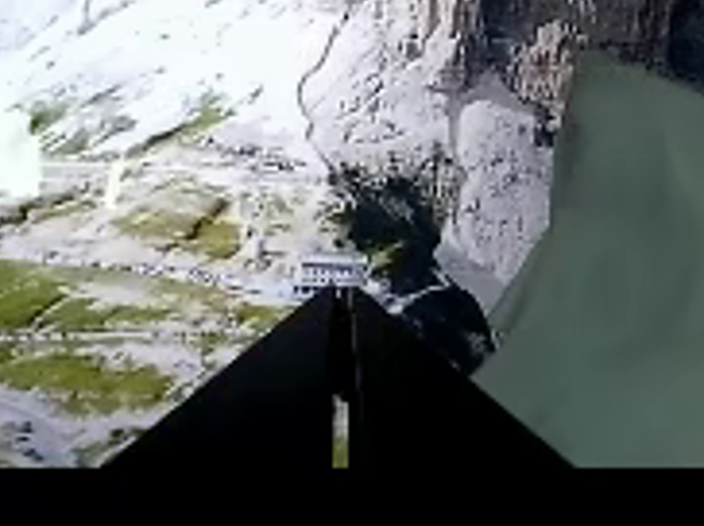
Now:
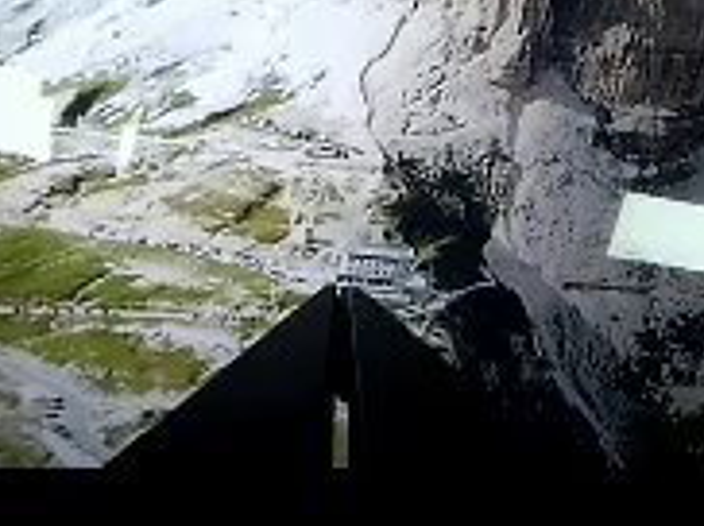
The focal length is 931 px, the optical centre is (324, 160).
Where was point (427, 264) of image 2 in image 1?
[380, 270]
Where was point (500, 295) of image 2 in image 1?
[455, 297]
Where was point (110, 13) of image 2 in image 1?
[42, 44]
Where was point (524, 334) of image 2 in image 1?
[482, 333]
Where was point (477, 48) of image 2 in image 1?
[411, 55]
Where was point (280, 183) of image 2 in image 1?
[227, 199]
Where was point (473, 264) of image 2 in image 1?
[426, 268]
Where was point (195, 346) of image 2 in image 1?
[157, 363]
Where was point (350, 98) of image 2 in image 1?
[288, 112]
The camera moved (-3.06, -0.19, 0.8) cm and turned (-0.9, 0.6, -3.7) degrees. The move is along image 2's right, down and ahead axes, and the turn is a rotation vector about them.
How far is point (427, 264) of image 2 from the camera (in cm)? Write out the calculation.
Same point in image 1: (380, 270)
Lens distortion: small
Without the rotation = (380, 270) rotated by (0.9, -0.6, 3.7) degrees = (363, 258)
Parallax in x = 363 - 427 = -64 px
Pixels from centre = 363 - 324 = 39 px
Depth = (focal length * move right - pixels from centre * move ahead) / parallax = (931 * (-3.06) - 39 * 0.8) / (-64) = (-2848.86 - 31.2) / (-64) = -2880.06 / (-64) = 45.0 cm
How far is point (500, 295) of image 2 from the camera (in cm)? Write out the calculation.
Same point in image 1: (455, 297)
Lens distortion: small
Without the rotation = (455, 297) rotated by (0.9, -0.6, 3.7) degrees = (436, 290)
Parallax in x = 436 - 500 = -64 px
Pixels from centre = 436 - 324 = 112 px
Depth = (focal length * move right - pixels from centre * move ahead) / parallax = (931 * (-3.06) - 112 * 0.8) / (-64) = (-2848.86 - 89.6) / (-64) = -2938.46 / (-64) = 45.9 cm
